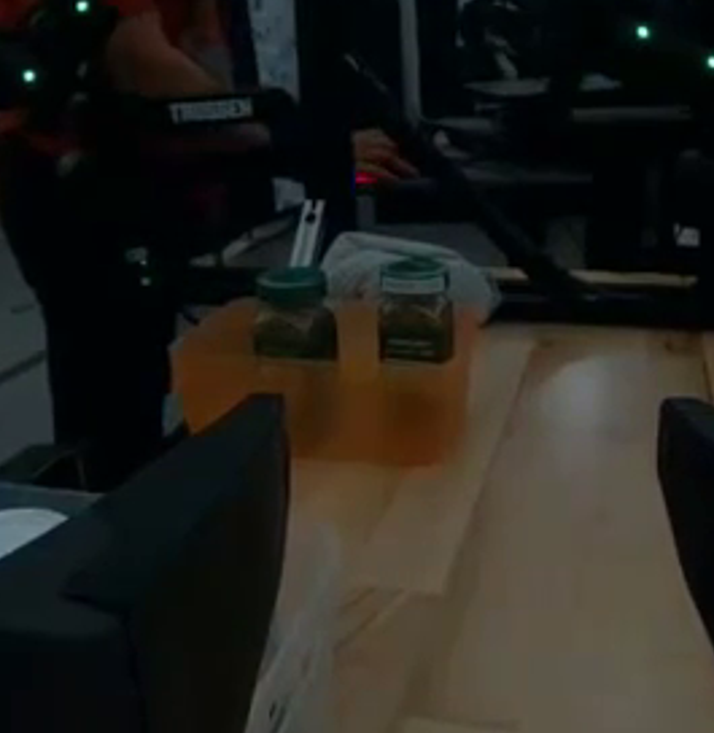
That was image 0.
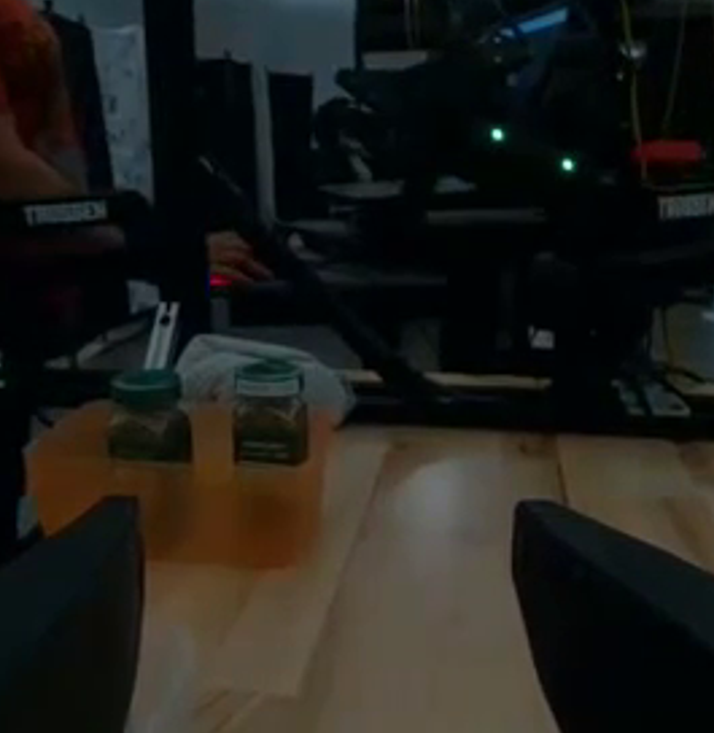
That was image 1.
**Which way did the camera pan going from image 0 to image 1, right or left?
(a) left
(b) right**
b

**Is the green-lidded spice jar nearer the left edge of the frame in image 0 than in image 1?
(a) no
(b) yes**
a

